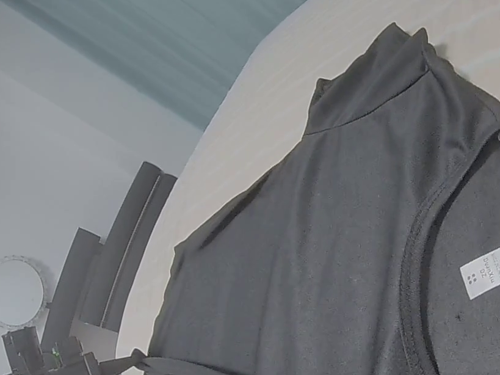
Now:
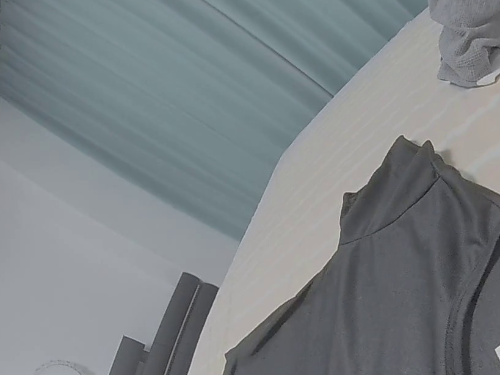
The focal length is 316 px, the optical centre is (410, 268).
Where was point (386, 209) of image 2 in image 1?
[362, 99]
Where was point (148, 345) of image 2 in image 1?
[103, 238]
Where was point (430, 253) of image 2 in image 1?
[403, 150]
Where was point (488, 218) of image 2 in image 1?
[476, 121]
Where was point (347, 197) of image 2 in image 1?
[321, 84]
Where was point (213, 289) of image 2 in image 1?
[173, 179]
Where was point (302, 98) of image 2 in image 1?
out of view
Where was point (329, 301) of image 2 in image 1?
[285, 194]
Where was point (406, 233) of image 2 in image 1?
[380, 126]
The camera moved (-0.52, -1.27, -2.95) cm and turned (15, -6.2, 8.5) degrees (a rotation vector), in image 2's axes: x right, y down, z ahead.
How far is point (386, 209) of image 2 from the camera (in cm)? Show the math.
Match in image 1: (362, 99)
Lens distortion: too large to triangulate
Depth ≈ 35.4 cm
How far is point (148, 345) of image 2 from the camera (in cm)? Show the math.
Match in image 1: (103, 238)
Lens distortion: too large to triangulate
Depth ≈ 182.8 cm
